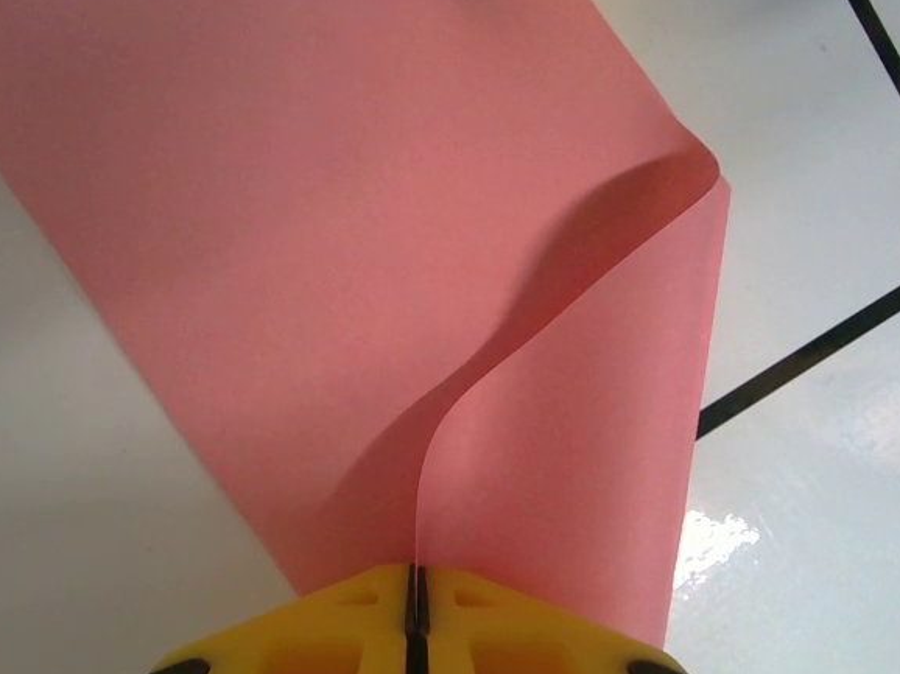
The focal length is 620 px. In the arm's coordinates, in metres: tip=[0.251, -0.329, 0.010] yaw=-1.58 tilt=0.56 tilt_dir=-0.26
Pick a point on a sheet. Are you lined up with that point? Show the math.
Sheet: pixel (304, 273)
Going straight down, the gripper lands at: (415, 587)
Error right in the image: about -0.018 m
Error up in the image: about 0.050 m
Image right, in the arm's axes = (cos(yaw), sin(yaw)) = (cos(-1.58), sin(-1.58)) = (-0.009, -1.000)
Image up, in the arm's axes = (-sin(yaw), cos(yaw)) = (1.000, -0.009)
Move = error right * image right + error up * image up = -0.018 * (-0.009, -1.000) + 0.050 * (1.000, -0.009) = (0.050, 0.018) m
New position = tip + move = (0.251, -0.329) + (0.050, 0.018) = (0.301, -0.311) m
Length of the move = sqrt(0.050^2 + 0.018^2) = 0.053 m
Lined up (within 0.02 m)? 0.053 >= 0.02, so no
